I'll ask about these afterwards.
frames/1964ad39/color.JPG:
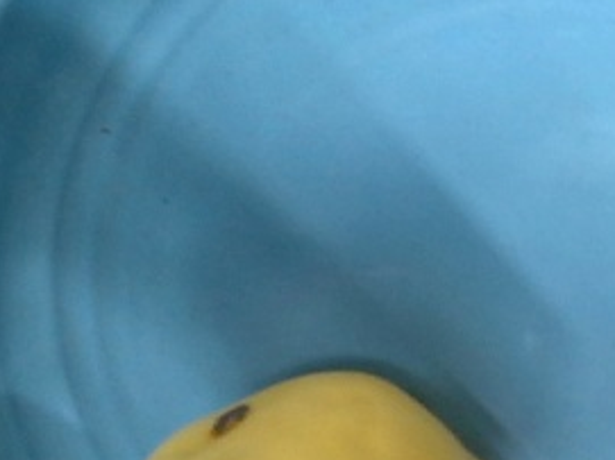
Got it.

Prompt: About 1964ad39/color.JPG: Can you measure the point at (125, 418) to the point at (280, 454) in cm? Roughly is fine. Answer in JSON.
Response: {"result_cm": 4}

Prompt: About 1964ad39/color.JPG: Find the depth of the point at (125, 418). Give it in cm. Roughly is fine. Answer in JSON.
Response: {"result_cm": 17}

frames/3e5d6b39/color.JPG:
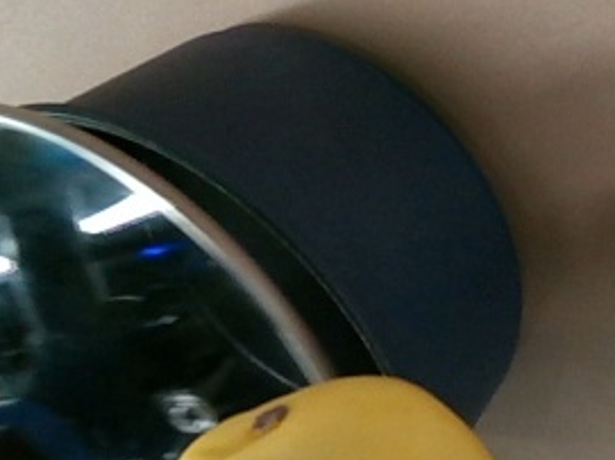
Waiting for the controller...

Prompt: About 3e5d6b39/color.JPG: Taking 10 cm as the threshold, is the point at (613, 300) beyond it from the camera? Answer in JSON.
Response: {"result": true}

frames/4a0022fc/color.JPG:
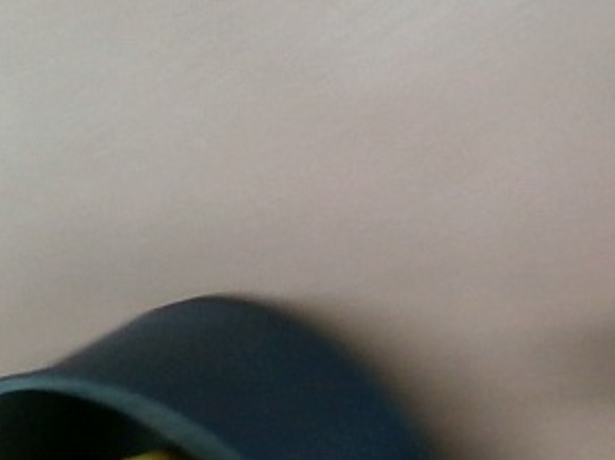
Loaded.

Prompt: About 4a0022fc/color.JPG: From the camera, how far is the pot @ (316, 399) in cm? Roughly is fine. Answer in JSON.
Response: {"result_cm": 28}

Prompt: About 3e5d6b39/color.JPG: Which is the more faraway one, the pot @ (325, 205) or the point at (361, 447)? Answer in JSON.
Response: {"result": "pot @ (325, 205)"}

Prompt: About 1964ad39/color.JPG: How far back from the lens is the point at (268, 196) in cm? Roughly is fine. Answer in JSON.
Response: {"result_cm": 15}

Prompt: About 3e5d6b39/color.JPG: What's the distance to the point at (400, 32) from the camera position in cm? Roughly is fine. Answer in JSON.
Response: {"result_cm": 26}

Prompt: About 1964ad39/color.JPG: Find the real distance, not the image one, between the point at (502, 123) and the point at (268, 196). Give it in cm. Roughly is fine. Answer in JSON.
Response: {"result_cm": 4}

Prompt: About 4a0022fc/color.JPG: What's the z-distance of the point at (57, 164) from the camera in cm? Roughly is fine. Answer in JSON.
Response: {"result_cm": 35}

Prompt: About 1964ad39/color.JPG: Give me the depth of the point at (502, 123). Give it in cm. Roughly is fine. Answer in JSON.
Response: {"result_cm": 14}

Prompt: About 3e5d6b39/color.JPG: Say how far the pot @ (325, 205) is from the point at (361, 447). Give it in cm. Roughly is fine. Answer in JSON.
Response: {"result_cm": 9}

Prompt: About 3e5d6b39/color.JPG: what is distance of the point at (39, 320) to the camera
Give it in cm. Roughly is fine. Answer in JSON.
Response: {"result_cm": 27}

